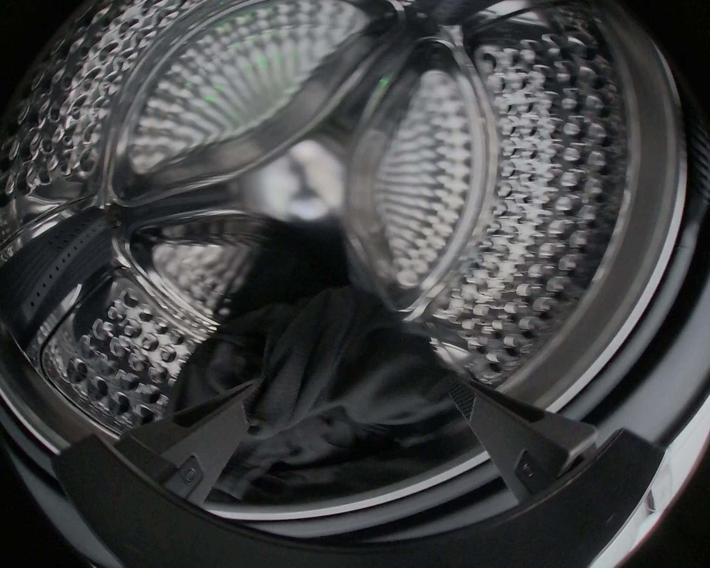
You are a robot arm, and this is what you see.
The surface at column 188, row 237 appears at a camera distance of 16 cm.
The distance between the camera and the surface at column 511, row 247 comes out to 21 cm.
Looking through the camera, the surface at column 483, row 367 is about 24 cm away.
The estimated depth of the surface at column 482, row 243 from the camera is 25 cm.
